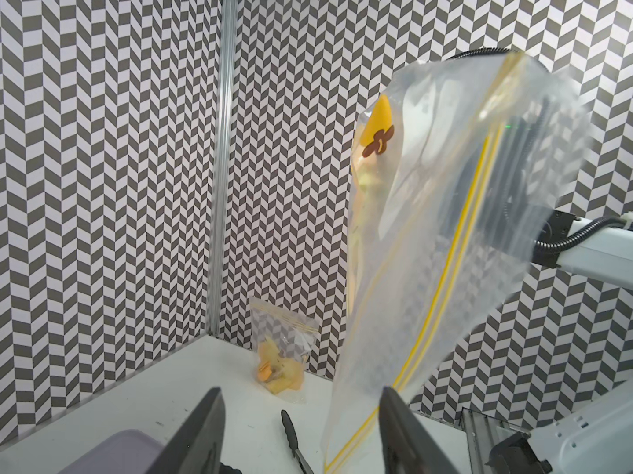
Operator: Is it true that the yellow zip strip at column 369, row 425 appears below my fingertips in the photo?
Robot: yes
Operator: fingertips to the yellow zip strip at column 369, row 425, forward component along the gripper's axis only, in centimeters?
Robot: about 2.8 centimeters
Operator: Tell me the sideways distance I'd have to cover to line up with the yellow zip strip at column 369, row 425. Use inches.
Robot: right by 1.7 inches
